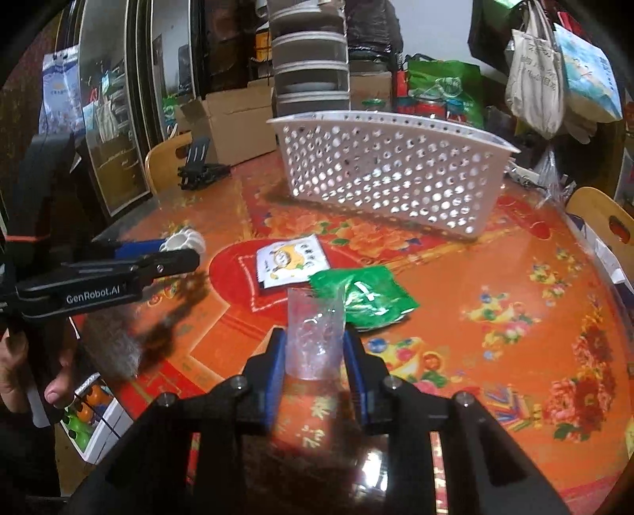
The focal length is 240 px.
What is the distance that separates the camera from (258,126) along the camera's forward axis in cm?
54.8

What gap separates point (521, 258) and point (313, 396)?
28.5 cm

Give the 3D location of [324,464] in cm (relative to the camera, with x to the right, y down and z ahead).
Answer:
(0.5, 10.7, 10.4)

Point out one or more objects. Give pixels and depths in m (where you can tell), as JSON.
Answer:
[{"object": "white perforated basket", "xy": [388, 166], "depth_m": 0.234}, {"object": "green foil packet", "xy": [365, 297], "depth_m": 0.178}, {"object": "clear plastic cup", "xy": [314, 337]}, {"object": "cartoon", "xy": [291, 260], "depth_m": 0.221}]

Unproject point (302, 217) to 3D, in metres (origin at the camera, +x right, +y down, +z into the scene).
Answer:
(-0.017, -0.069, 0.309)

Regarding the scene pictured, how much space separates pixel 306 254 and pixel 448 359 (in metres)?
0.152

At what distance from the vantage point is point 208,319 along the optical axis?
0.624 feet

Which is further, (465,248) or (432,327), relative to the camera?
(465,248)

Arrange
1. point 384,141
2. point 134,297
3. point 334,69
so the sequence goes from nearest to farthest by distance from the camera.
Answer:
point 134,297, point 384,141, point 334,69

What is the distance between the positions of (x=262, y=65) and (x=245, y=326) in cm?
130.2

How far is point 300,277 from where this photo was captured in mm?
206

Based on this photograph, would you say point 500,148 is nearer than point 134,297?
No

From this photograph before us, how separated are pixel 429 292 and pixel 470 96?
1101 mm

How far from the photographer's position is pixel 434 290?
0.652ft

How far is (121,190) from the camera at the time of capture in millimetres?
764

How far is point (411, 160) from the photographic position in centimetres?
21.5

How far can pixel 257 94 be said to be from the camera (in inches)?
19.30

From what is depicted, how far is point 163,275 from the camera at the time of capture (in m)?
0.147
